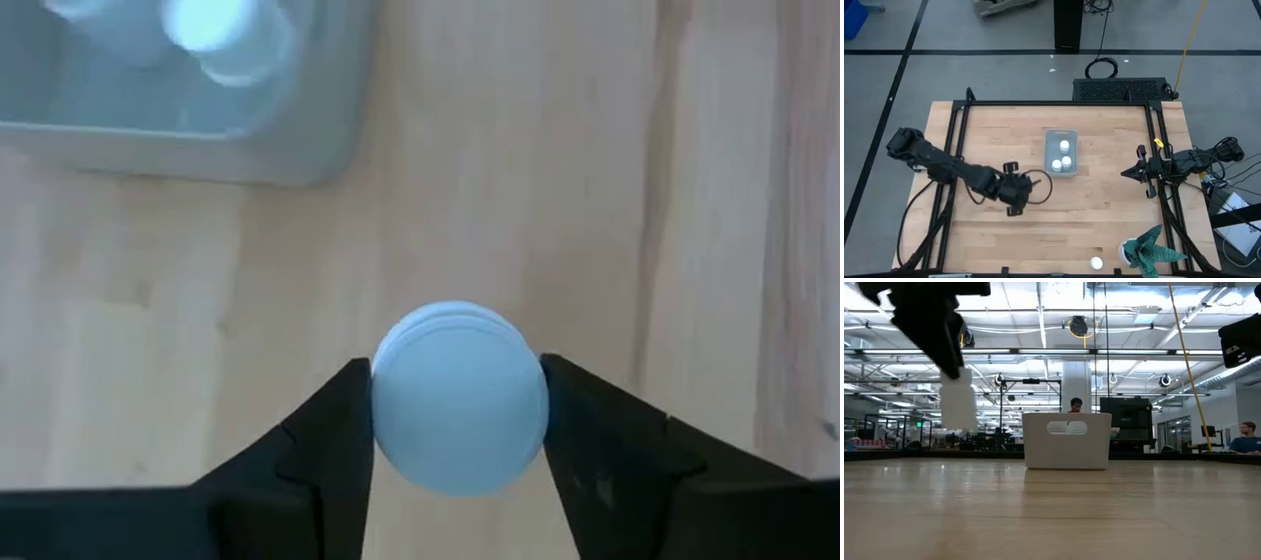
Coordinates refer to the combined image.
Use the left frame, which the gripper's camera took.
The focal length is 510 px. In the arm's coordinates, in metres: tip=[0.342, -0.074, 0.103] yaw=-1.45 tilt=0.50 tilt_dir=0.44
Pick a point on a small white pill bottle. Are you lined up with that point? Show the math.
Small white pill bottle: pixel (458, 401)
Going straight down, the gripper lands at: (450, 372)
Offset right in the picture ≈ 0.002 m
Offset up in the picture ≈ -0.005 m
Picture right, in the arm's axes = (cos(yaw), sin(yaw)) = (cos(-1.45), sin(-1.45)) = (0.121, -0.993)
Picture up, in the arm's axes = (-sin(yaw), cos(yaw)) = (0.993, 0.121)
Move = offset right * picture right + offset up * picture up = 0.002 * (0.121, -0.993) + (-0.005) * (0.993, 0.121) = (-0.005, -0.003) m
New position = tip + move = (0.342, -0.074) + (-0.005, -0.003) = (0.337, -0.077) m
Length of the move = sqrt((-0.005)^2 + (-0.003)^2) = 0.006 m
Lined up (within 0.02 m)? 0.006 < 0.02, so yes
